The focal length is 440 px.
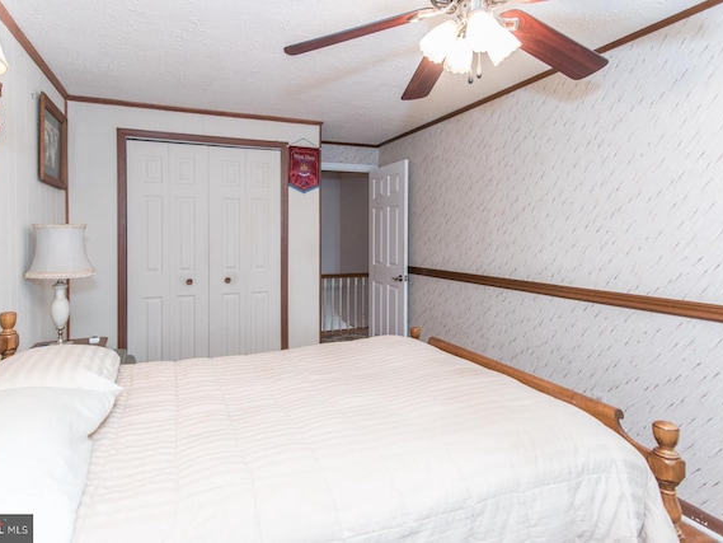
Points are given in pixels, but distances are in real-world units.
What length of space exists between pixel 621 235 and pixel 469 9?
4.84 ft

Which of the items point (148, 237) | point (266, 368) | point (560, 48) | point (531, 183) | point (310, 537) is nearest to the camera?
point (310, 537)

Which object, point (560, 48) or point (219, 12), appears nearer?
point (560, 48)

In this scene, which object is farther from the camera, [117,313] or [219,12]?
[117,313]

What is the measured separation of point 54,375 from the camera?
140cm

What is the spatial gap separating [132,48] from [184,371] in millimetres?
1826

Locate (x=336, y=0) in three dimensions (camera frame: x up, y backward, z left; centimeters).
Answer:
(119, -196, 11)

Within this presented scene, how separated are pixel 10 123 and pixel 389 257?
122 inches

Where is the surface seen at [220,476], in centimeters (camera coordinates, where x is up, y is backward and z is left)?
(-51, -110, 35)

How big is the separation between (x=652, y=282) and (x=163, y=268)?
3.38m

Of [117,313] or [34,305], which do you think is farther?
[117,313]

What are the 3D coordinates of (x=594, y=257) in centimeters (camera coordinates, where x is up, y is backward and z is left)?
(8, -254, -131)

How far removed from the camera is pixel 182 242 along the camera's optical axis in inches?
145

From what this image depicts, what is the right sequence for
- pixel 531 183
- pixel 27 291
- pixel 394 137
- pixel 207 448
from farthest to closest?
pixel 394 137 → pixel 531 183 → pixel 27 291 → pixel 207 448

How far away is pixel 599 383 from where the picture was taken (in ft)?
8.27

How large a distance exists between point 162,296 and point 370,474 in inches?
119

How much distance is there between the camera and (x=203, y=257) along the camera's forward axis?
3755mm

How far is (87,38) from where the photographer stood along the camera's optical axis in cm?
233

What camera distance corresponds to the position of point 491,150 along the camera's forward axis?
3.32 m

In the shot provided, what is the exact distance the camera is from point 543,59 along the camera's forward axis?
1.83 meters

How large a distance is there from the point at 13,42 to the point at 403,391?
8.32ft

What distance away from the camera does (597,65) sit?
179 cm

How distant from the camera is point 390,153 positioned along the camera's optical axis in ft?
15.6
